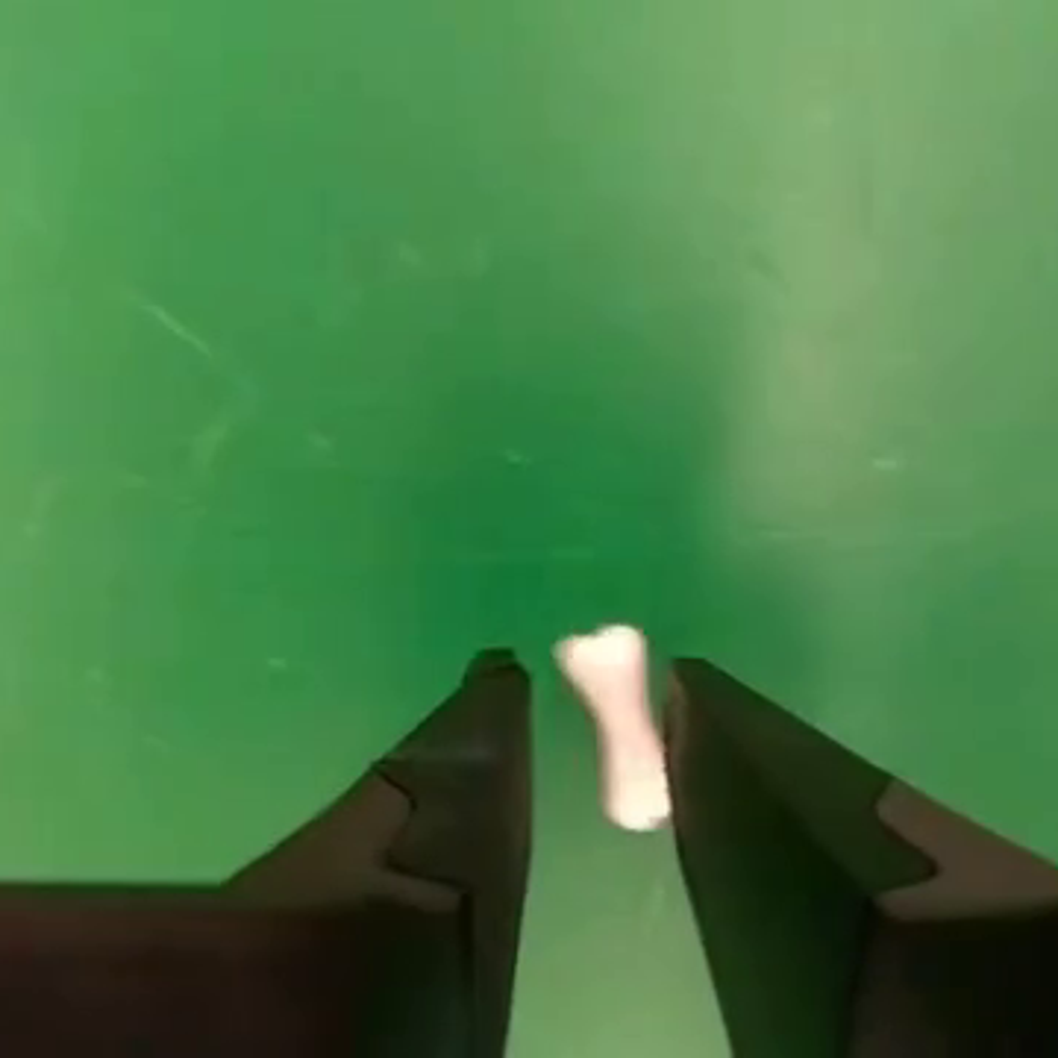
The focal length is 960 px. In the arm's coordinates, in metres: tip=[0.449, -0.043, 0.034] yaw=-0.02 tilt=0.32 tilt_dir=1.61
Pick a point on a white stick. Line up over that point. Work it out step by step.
White stick: pixel (612, 724)
Where the gripper would land: (591, 659)
Offset right in the picture ~ 0.003 m
Offset up in the picture ~ -0.010 m
Picture right, in the arm's axes = (cos(yaw), sin(yaw)) = (cos(-0.02), sin(-0.02)) = (1.000, -0.020)
Picture up, in the arm's axes = (-sin(yaw), cos(yaw)) = (0.020, 1.000)
Move = offset right * picture right + offset up * picture up = 0.003 * (1.000, -0.020) + (-0.010) * (0.020, 1.000) = (0.003, -0.010) m
New position = tip + move = (0.449, -0.043) + (0.003, -0.010) = (0.452, -0.053) m
Distance to move = sqrt(0.003**2 + (-0.010)**2) = 0.010 m
Lined up before the move (within 0.02 m)? 0.010 < 0.02, so yes
